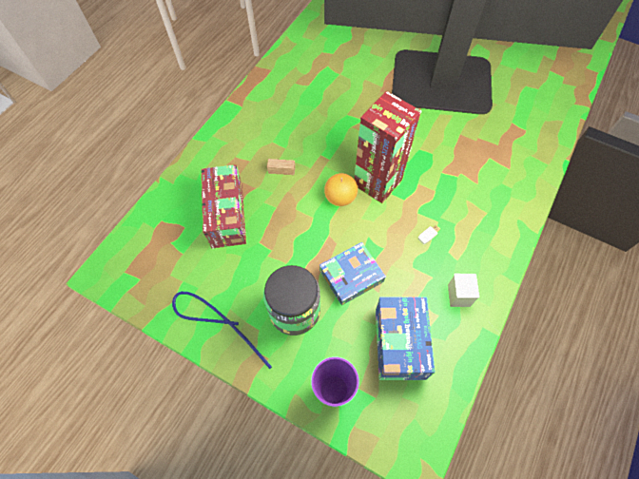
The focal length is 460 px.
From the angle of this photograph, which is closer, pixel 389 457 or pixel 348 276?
pixel 389 457

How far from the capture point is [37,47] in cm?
211.3

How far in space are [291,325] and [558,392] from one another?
1341 millimetres

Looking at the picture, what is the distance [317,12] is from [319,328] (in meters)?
0.799

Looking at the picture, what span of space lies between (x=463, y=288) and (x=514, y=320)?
112.8cm

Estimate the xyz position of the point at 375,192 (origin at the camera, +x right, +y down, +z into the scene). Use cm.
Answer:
(10.7, -9.0, 88.2)

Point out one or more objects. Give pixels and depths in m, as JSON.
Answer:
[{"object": "box", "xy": [404, 338], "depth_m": 0.711}, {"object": "cup", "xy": [335, 381], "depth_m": 0.745}, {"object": "block", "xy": [280, 166], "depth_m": 0.910}, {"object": "plug", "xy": [428, 235], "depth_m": 0.855}]

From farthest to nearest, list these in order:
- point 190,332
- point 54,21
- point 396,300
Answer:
1. point 54,21
2. point 190,332
3. point 396,300

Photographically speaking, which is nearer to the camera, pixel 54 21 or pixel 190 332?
pixel 190 332

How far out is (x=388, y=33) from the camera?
1.110m

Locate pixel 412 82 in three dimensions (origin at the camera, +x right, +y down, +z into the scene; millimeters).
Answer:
(207, -351, 1026)

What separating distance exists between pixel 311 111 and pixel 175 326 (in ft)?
1.734

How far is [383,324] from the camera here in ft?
2.368

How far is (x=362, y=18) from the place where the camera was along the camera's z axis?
916 millimetres

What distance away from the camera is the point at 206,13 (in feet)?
8.294

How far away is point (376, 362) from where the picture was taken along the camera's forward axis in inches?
30.01

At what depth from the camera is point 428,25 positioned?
2.981ft

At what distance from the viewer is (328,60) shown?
1072 millimetres
